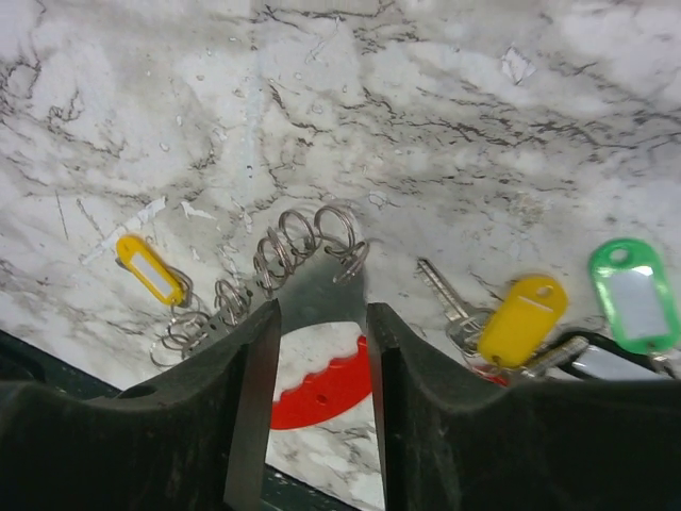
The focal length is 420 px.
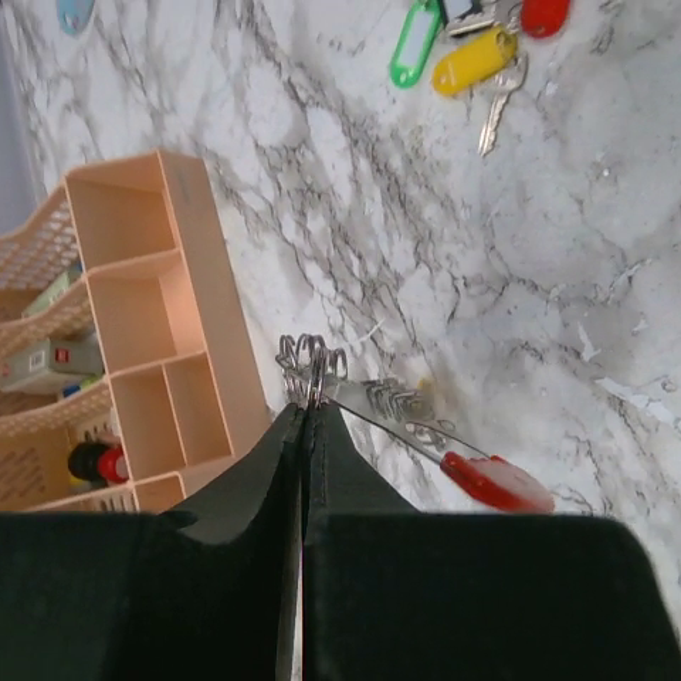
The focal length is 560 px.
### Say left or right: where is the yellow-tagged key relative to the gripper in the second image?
right

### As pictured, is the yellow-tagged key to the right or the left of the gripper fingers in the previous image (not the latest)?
right

